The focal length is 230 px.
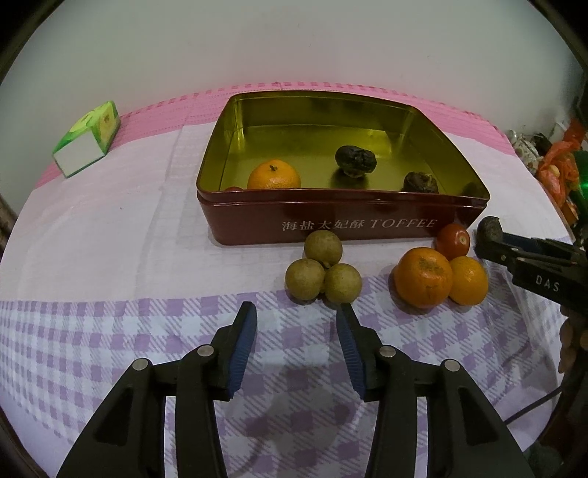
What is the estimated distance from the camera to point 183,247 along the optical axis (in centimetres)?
16.0

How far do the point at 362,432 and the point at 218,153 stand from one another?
0.24 m

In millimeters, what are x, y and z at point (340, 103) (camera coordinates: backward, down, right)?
(-231, -178, 56)

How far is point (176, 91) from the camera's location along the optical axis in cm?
32.3

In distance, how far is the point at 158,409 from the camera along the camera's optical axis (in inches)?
2.09

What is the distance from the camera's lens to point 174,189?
0.632ft

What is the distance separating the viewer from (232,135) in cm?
22.9

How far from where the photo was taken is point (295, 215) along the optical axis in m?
0.14

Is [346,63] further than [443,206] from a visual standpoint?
Yes

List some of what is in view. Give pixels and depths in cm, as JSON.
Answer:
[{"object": "pink-and-lilac checked tablecloth", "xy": [110, 228], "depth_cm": 16.7}]

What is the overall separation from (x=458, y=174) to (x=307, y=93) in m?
0.19

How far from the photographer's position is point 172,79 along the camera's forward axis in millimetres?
300

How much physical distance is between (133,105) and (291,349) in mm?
529

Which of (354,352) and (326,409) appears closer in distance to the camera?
(354,352)

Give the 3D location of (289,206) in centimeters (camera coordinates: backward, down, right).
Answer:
(-13.2, -2.5, -0.3)

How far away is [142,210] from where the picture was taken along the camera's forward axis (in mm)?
178

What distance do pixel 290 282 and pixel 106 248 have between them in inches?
6.81
